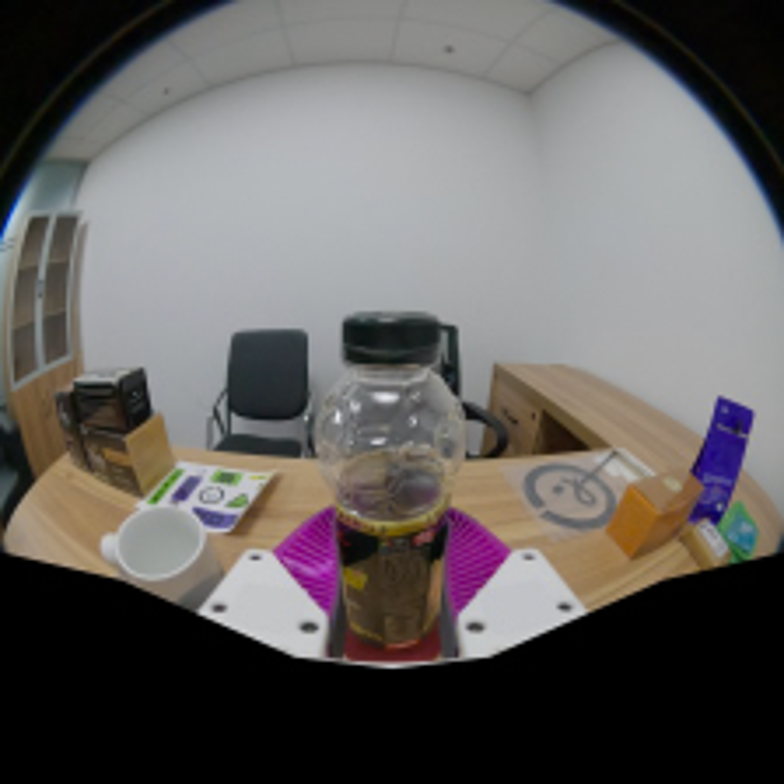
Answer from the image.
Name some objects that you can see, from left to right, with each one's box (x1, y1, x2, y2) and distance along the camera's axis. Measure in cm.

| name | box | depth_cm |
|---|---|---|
| sticker sheet | [136, 462, 273, 532] | 34.5 |
| black office chair | [206, 329, 312, 458] | 124.2 |
| black office chair | [434, 322, 508, 458] | 112.2 |
| wooden cabinet | [490, 364, 588, 458] | 93.0 |
| clear plastic bag | [500, 448, 651, 539] | 38.0 |

